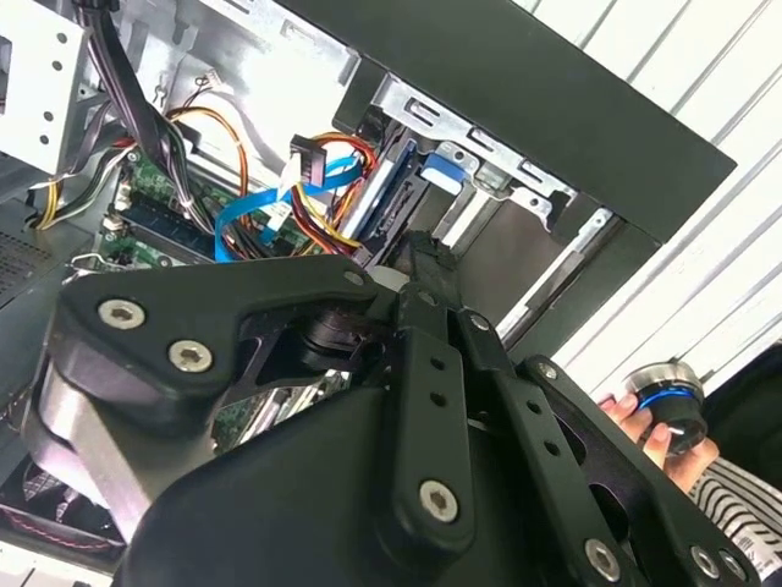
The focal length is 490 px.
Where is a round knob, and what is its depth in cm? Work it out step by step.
Location: (667, 410)
Edge pixels: (650, 364), (696, 444)
Size in pixels = sqrt((696 - 650)**2 + (444 - 364)**2) = 92 px
Actual size ~ 7.5 cm
Depth = focal length * actual size / size in pixels = 490 * 7.5 / 92 = 39.9 cm
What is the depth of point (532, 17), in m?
0.148
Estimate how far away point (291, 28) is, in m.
0.155
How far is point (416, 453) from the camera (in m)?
0.068
